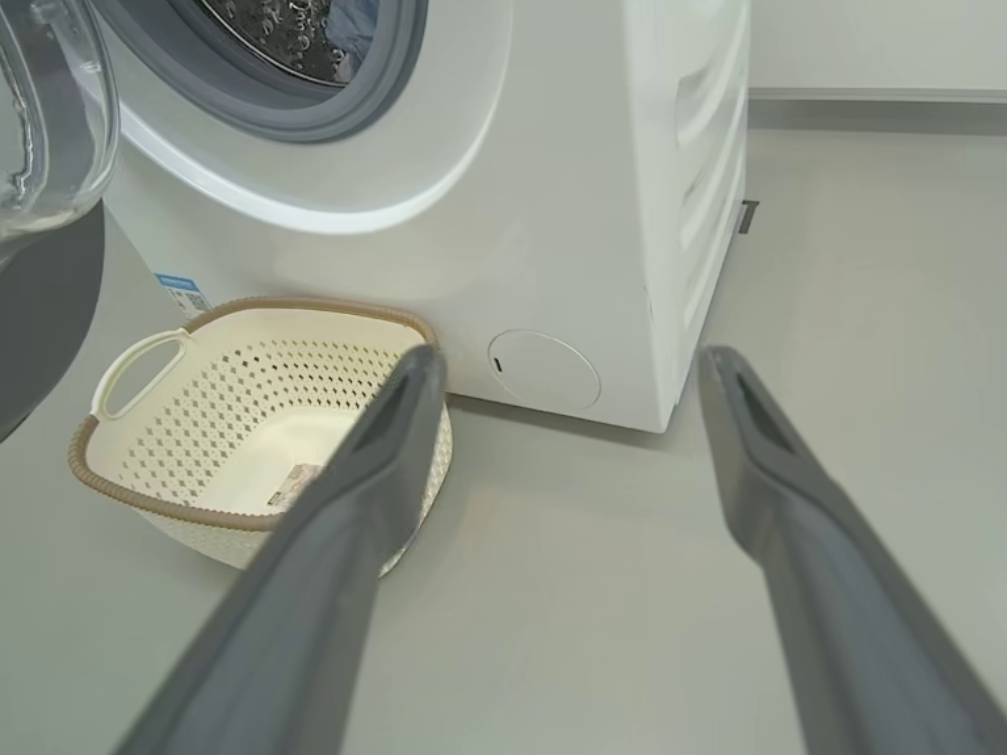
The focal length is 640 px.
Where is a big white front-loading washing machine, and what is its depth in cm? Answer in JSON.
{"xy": [478, 177], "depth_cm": 47.1}
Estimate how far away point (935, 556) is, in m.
0.507
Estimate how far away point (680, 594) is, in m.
0.518
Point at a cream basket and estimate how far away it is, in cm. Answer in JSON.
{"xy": [246, 410], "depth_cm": 70.1}
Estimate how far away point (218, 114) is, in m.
0.544
